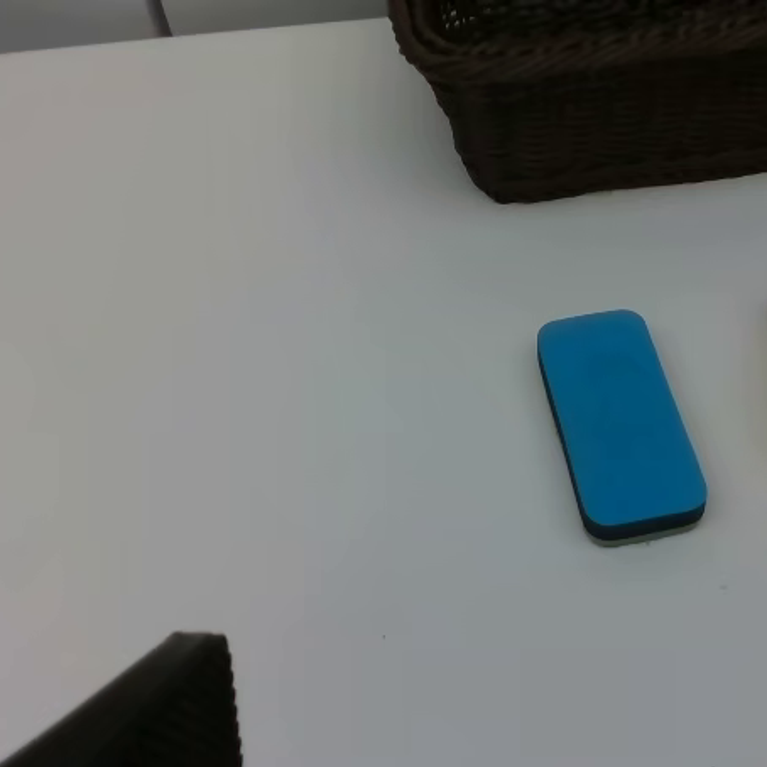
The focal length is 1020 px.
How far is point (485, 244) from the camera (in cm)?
50.3
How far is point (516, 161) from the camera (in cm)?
49.5
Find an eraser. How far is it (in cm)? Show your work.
Pixel: (619, 424)
Opposite edges: (561, 442), (678, 409)
Size in pixels = √((678 − 561)² + (442 − 409)²) = 122 px
True size ≈ 5.0 cm
Distance = focal length × true size ÷ size in pixels = 1020 × 5.0 ÷ 122 = 41.8 cm
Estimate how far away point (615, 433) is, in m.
0.415
